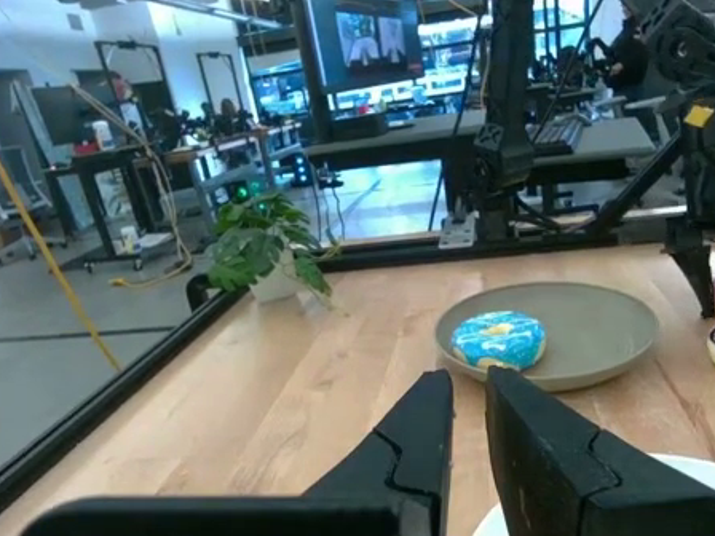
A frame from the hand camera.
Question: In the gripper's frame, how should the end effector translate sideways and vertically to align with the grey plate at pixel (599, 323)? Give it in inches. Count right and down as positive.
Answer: [6.4, 5.5]

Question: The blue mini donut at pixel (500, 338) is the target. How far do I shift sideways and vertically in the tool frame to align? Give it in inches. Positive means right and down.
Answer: [2.4, 5.3]

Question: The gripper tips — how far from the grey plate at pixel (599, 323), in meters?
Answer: 0.414

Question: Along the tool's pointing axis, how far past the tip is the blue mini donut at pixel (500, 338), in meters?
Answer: 0.304

